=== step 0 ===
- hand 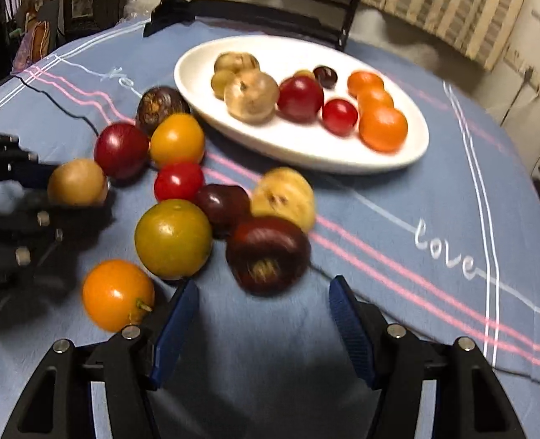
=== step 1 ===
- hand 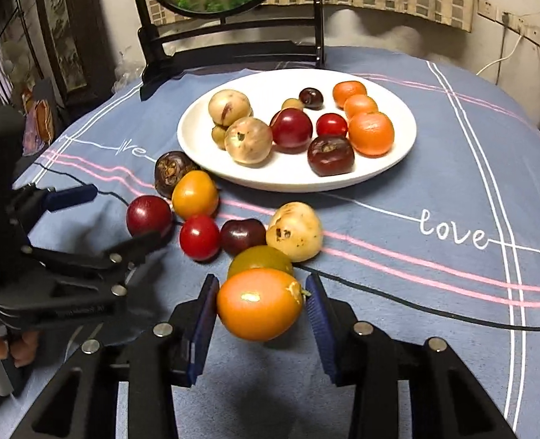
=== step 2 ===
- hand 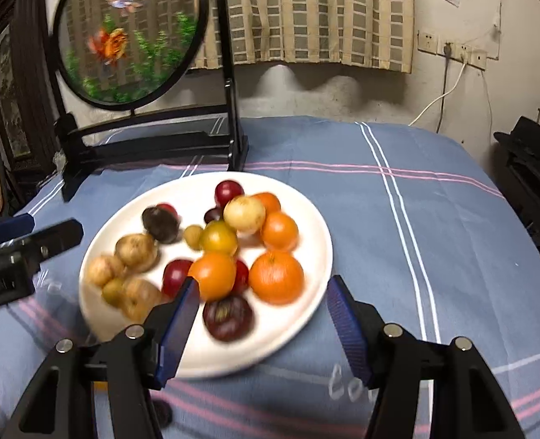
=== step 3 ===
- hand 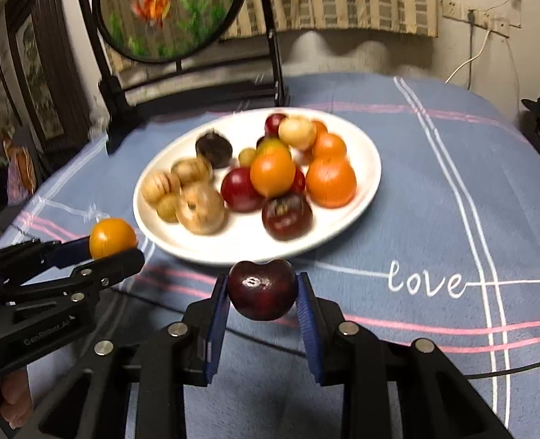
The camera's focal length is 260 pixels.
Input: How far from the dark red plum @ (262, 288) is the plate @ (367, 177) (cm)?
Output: 16 centimetres.
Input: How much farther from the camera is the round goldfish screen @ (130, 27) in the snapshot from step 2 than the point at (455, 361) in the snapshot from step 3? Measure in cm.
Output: 14 centimetres.
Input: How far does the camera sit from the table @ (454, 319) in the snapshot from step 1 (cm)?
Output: 13 centimetres.
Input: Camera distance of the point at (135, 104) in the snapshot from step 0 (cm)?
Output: 21 centimetres.
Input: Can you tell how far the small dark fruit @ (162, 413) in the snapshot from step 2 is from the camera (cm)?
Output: 14 centimetres.
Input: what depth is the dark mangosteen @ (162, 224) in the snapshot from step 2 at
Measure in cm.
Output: 25 centimetres.
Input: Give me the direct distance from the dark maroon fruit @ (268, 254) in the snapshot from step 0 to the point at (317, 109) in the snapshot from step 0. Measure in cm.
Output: 14 centimetres.
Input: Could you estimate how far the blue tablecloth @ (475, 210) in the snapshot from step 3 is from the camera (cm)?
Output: 19 centimetres.
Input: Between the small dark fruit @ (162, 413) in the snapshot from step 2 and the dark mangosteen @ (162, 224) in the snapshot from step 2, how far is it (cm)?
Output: 18 centimetres.
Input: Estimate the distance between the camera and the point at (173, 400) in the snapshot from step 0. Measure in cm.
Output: 9 centimetres.
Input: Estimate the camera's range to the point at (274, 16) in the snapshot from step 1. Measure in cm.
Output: 78 centimetres.
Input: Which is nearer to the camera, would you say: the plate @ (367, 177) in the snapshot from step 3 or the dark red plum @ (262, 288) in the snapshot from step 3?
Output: The dark red plum.
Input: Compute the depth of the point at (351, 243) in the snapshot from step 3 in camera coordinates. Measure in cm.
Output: 20 centimetres.
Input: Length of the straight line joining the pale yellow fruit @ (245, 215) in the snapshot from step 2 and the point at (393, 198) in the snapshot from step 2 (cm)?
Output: 19 centimetres.
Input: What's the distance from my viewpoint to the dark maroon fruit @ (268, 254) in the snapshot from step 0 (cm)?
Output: 11 centimetres.
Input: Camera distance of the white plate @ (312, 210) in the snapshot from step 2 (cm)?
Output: 26 centimetres.
